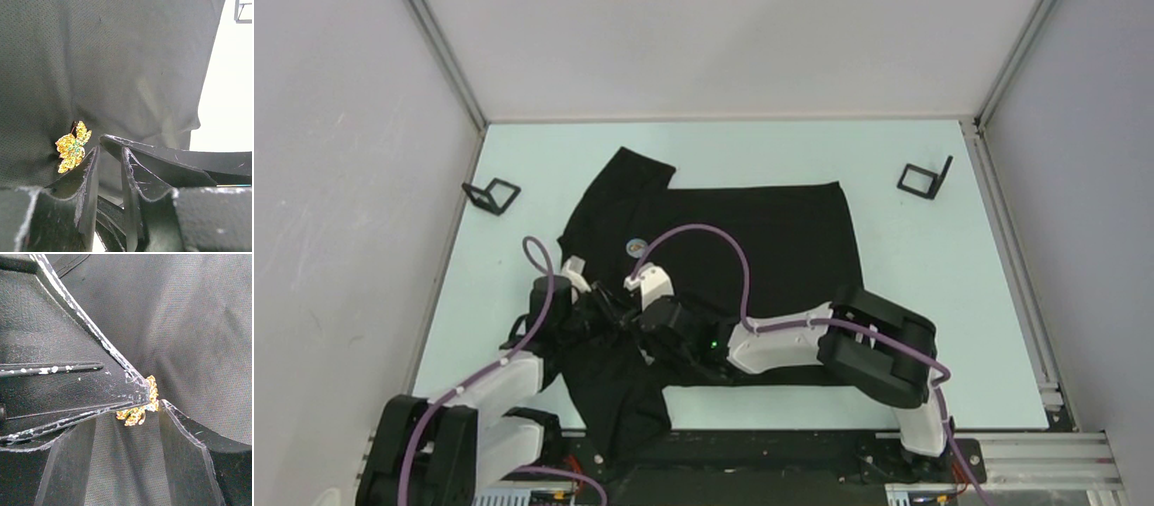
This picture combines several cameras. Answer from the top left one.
Is the brooch located at (x=72, y=146) less than 20 cm out from the lens?
A) Yes B) No

A)

How much farther away does pixel (x=223, y=54) sit than pixel (x=33, y=129)?
A) 178 cm B) 89 cm C) 45 cm D) 22 cm

C)

Give the depth of pixel (x=120, y=139) relative to the camera.
A) 6 cm B) 33 cm C) 10 cm D) 18 cm

D)

Which is the closer of the two, pixel (x=94, y=51) or pixel (x=115, y=117)?
A) pixel (x=115, y=117) B) pixel (x=94, y=51)

B)

